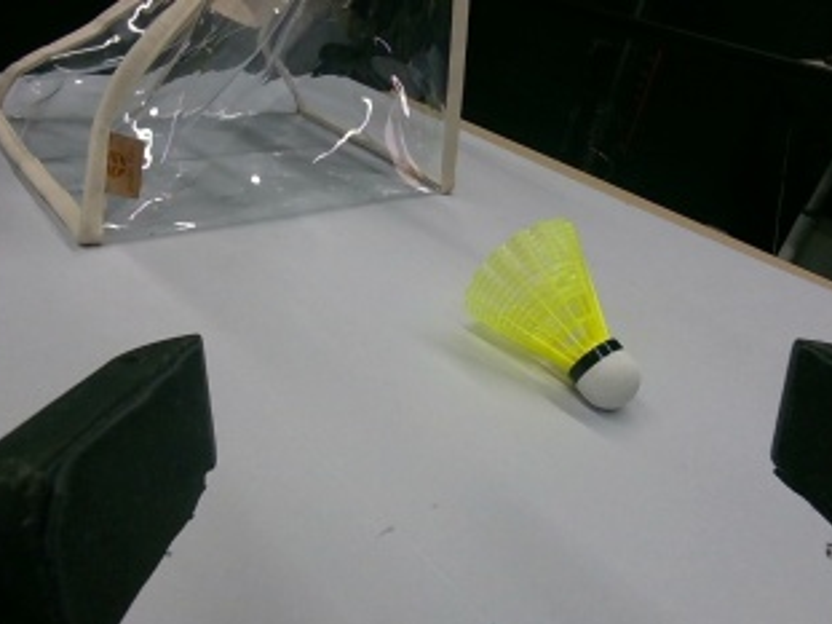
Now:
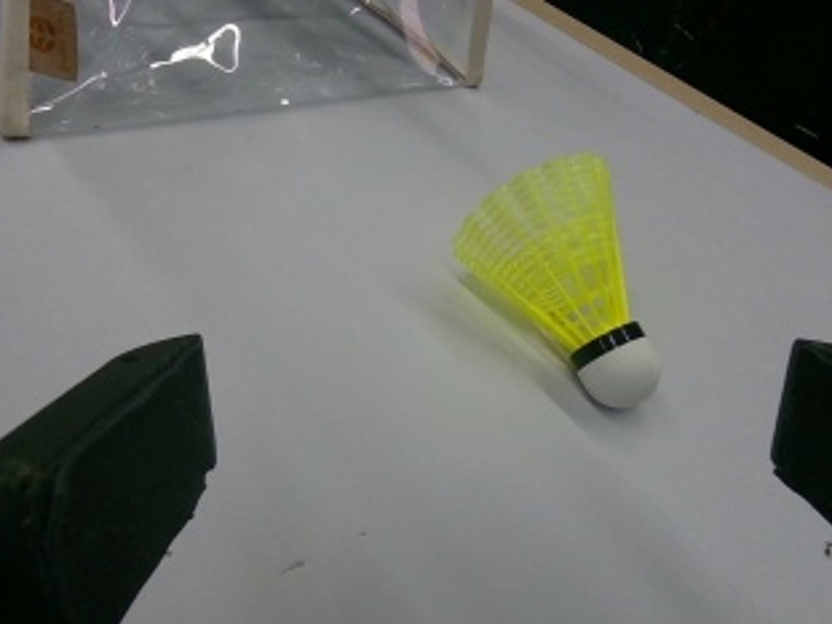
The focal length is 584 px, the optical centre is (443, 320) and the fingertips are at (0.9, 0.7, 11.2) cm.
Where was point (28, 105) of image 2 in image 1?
[102, 219]
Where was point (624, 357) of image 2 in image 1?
[610, 364]
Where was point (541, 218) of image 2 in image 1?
[534, 266]
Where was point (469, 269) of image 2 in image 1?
[477, 317]
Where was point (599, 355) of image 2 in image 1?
[590, 366]
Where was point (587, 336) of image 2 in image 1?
[579, 352]
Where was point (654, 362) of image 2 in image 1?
[634, 366]
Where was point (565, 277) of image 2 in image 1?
[558, 309]
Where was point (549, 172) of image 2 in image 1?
[536, 233]
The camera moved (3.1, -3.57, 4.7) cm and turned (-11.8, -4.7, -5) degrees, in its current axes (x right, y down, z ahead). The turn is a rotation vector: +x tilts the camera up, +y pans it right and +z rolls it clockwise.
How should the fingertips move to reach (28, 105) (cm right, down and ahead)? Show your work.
In image 1: (102, 219)
Lens distortion: small
Without the rotation = (102, 219) rotated by (11.8, 4.7, 5) degrees = (160, 68)
Parallax in x = 160 − 28 = 132 px
Pixels from centre = 160 − 443 = -283 px
Depth = (focal length × move right − pixels from centre × move ahead) / parallax = (584 × 3.1 − (-283) × 4.7) / 132 = (1810.4 − (-1330.1)) / 132 = 3140.5 / 132 = 23.8 cm
Right of the camera ≈ -17.1 cm
Down from the camera ≈ -8.9 cm
Offset = (right, down, depth) − fingertips = (-17.1, -8.9, 23.8) − (0.9, 0.7, 11.2) = (-18.0, -9.6, 12.6) cm
Would the fingertips close on that exact spot? no
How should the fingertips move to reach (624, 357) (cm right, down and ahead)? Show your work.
In image 1: (610, 364)
Lens distortion: small
Without the rotation = (610, 364) rotated by (11.8, 4.7, 5) degrees = (665, 260)
Parallax in y = 260 − 357 = -97 px
Pixels from centre = 260 − 320 = -60 px
Depth = (focal length × move down − pixels from centre × move ahead) / parallax = (584 × (-3.57) − (-60) × 4.7) / (-97) = (-2084.88 − (-282)) / (-97) = -1802.88 / (-97) = 18.6 cm
Right of the camera = (x − centre x) × depth / focal length = (624 − 443) × 18.6 / 584 = 5.8 cm
Down from the camera = (y − centre y) × depth / focal length = (357 − 320) × 18.6 / 584 = 1.2 cm
Offset = (right, down, depth) − fingertips = (5.8, 1.2, 18.6) − (0.9, 0.7, 11.2) = (4.9, 0.5, 7.4) cm
Would the fingertips close on that exact spot? no
